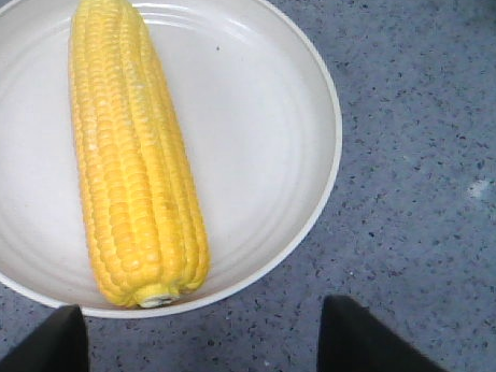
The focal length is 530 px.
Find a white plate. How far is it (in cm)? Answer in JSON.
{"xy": [253, 90], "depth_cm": 28.5}
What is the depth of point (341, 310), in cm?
10.8
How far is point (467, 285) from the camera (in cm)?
24.9
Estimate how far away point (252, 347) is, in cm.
23.4
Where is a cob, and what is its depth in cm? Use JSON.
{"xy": [147, 248], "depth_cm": 19.9}
